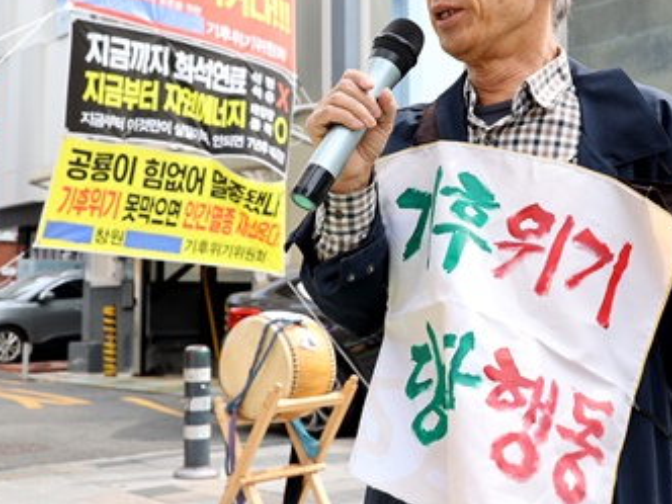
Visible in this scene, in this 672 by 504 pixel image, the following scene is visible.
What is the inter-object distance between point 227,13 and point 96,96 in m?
1.30

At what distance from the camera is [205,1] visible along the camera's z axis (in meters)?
6.28

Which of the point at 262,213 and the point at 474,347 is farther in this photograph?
the point at 262,213

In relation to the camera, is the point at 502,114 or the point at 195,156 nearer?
the point at 502,114

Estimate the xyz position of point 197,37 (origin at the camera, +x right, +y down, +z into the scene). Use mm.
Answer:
(-960, -1493, 6214)

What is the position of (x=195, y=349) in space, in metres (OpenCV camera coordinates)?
(-1.06, 0.73, 6.87)

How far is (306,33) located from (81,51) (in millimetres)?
8573

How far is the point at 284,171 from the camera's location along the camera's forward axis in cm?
665

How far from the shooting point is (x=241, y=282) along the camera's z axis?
15.8 m

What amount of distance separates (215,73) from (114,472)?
11.0 feet

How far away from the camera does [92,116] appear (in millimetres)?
5614

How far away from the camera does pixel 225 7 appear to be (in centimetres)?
641

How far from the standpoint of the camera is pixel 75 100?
557 centimetres

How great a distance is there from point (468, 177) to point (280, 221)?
498cm

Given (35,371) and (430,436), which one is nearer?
(430,436)

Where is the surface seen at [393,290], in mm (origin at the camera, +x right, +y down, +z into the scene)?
(103, 68, 1583)

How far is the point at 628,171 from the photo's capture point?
4.83 ft

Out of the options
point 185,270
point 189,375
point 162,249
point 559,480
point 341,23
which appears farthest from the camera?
point 185,270

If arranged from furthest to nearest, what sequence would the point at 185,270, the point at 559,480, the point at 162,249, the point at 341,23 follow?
the point at 185,270 → the point at 341,23 → the point at 162,249 → the point at 559,480

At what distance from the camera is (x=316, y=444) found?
4888mm

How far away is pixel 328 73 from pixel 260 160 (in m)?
7.16

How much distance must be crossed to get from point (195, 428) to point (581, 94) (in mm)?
5909

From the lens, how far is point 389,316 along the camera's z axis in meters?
1.58
